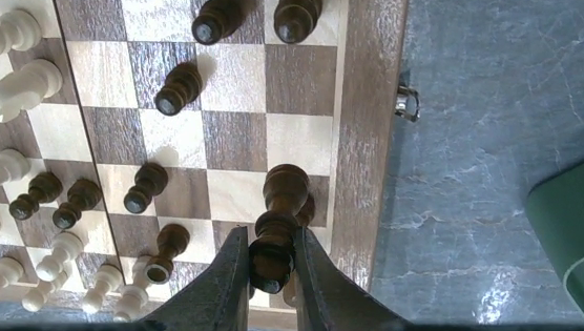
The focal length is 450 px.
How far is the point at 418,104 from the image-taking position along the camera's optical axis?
0.657ft

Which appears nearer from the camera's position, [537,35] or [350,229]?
[537,35]

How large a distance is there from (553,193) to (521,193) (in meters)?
0.019

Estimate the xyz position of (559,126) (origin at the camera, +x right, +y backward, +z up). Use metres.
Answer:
(0.127, -0.218, 0.018)

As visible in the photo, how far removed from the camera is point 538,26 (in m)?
0.198

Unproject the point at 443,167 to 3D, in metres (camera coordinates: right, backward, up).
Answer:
(0.078, -0.236, -0.001)

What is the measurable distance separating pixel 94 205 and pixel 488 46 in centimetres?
20.6

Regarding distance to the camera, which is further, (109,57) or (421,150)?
(421,150)

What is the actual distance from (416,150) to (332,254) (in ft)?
0.228

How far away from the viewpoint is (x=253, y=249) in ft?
0.440

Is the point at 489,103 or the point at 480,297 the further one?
the point at 480,297

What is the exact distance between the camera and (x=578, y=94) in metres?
0.210

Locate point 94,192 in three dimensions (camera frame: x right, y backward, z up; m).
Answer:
(-0.102, -0.230, -0.014)

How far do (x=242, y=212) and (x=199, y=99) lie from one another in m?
0.063

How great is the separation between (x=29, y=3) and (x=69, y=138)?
0.206 feet

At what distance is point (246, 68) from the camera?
19.4 cm

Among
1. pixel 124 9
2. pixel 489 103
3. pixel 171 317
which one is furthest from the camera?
pixel 489 103

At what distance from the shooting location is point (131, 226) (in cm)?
24.4

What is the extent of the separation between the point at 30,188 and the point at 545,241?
25.2cm

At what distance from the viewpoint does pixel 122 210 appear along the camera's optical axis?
0.786 ft

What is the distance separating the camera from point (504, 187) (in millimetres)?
237

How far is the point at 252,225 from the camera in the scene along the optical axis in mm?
236

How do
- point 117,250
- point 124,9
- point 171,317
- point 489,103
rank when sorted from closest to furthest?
point 171,317
point 124,9
point 489,103
point 117,250
